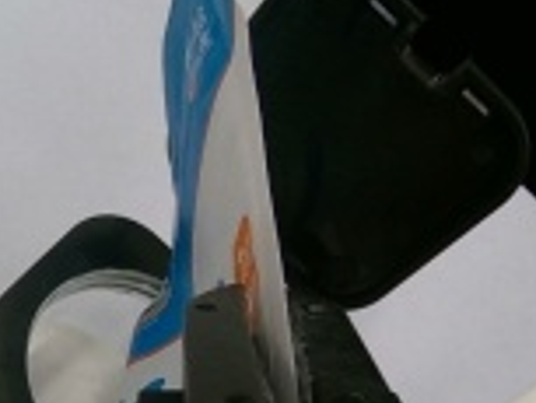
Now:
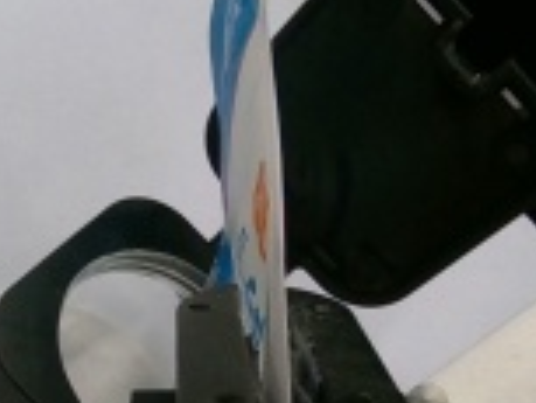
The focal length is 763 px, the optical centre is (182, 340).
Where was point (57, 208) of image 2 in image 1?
[32, 216]
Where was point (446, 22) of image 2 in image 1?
[401, 25]
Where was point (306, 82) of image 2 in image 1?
[265, 89]
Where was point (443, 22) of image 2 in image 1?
[398, 25]
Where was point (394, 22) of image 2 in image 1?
[348, 25]
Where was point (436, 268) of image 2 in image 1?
[407, 270]
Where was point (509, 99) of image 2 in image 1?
[471, 100]
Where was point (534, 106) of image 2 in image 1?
[495, 108]
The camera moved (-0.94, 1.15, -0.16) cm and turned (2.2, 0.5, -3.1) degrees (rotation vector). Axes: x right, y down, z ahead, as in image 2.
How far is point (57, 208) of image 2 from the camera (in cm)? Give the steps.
In image 1: (32, 216)
Lens distortion: small
Corrected for the turn = (32, 216) rotated by (-2.2, -0.5, 3.1) degrees = (32, 238)
Disparity in y = 238 - 208 = 30 px
Pixels from centre = 238 - 340 = -102 px
Depth = (focal length × move down - pixels from centre × move ahead) / disparity = (763 × 1.15 - (-102) × (-0.16)) / 30 = (877.45 - 16.32) / 30 = 861.13 / 30 = 28.7 cm
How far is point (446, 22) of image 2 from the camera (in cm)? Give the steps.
In image 1: (401, 25)
Lens distortion: small
Corrected for the turn = (401, 25) rotated by (-2.2, -0.5, 3.1) degrees = (406, 71)
Disparity in y = 71 - 22 = 49 px
Pixels from centre = 71 - 340 = -269 px
Depth = (focal length × move down - pixels from centre × move ahead) / disparity = (763 × 1.15 - (-269) × (-0.16)) / 49 = (877.45 - 43.04) / 49 = 834.41 / 49 = 17.0 cm
